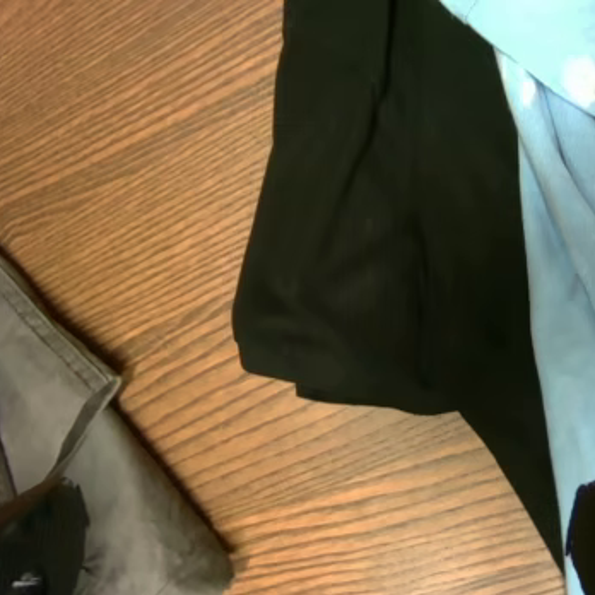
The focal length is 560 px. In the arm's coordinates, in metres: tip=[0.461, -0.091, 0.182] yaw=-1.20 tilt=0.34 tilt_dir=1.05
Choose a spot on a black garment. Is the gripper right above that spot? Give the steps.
Black garment: pixel (383, 305)
Going straight down, the gripper lands at: (407, 322)
Offset right in the image ≈ -0.011 m
Offset up in the image ≈ 0.008 m
Image right, in the arm's axes = (cos(yaw), sin(yaw)) = (cos(-1.20), sin(-1.20)) = (0.362, -0.932)
Image up, in the arm's axes = (-sin(yaw), cos(yaw)) = (0.932, 0.362)
Move = offset right * image right + offset up * image up = -0.011 * (0.362, -0.932) + 0.008 * (0.932, 0.362) = (0.003, 0.013) m
Target = tip + move = (0.461, -0.091) + (0.003, 0.013) = (0.464, -0.078) m
Length of the move = sqrt(0.003^2 + 0.013^2) = 0.013 m
Lined up (within 0.02 m)? 0.013 < 0.02, so yes
